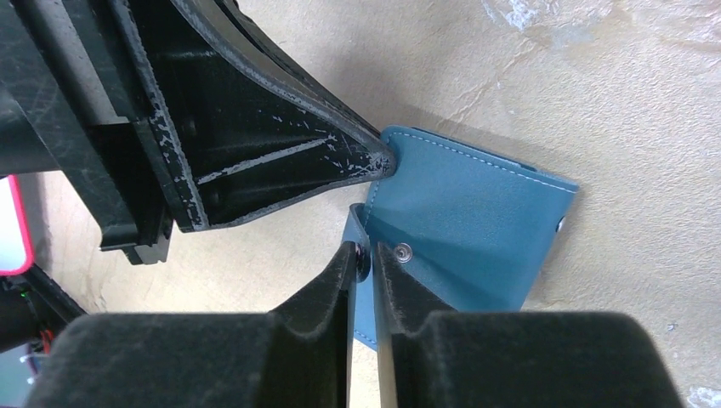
[INFO] distance from camera to point x=643, y=250: 13.4 centimetres
[INFO] nearer of point x=46, y=316 and point x=462, y=22: point x=462, y=22
[INFO] estimated depth of point x=361, y=38: 17.1 centimetres
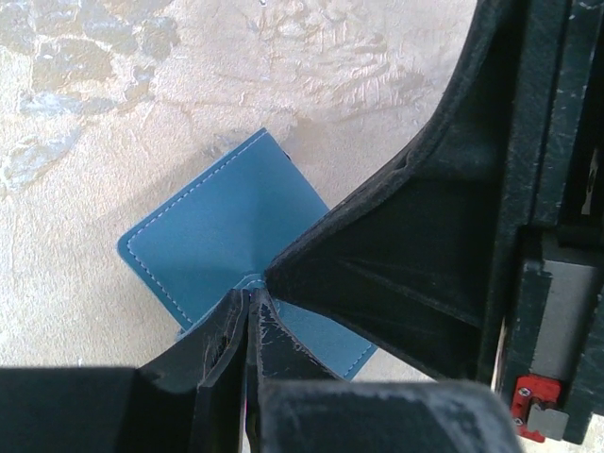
[INFO] distance from camera to point x=465, y=88: 7.8 centimetres
[INFO] nearer of point x=224, y=209 and point x=342, y=91: point x=224, y=209
[INFO] estimated depth of point x=111, y=62: 15.3 centimetres
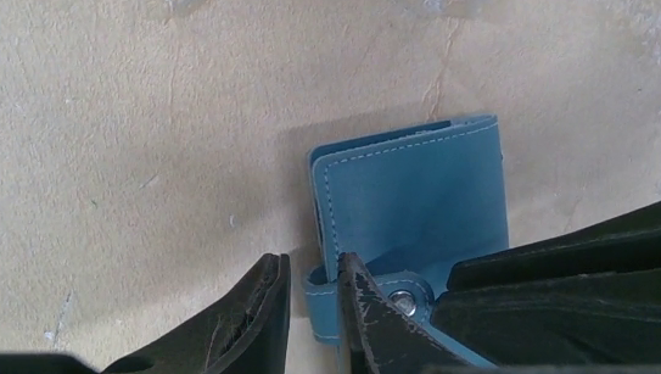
[INFO] distance from camera to point x=16, y=230: 15.0 centimetres
[INFO] estimated depth of point x=324, y=63: 17.6 centimetres
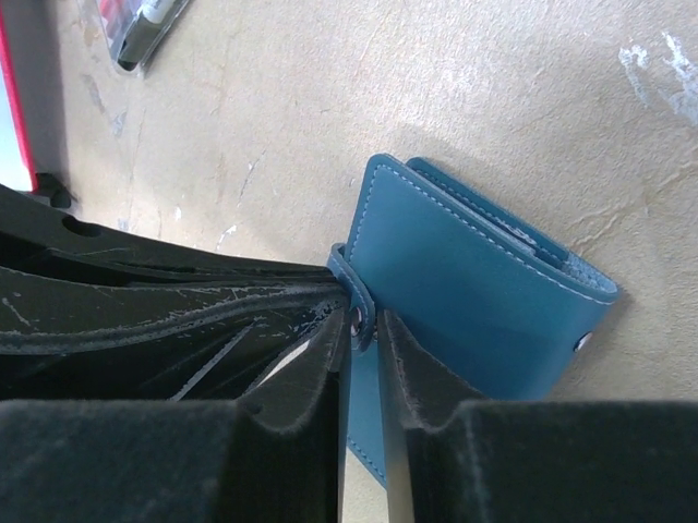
[INFO] distance from camera to point x=543, y=106: 12.2 centimetres
[INFO] estimated depth of point x=183, y=216: 27.1 centimetres
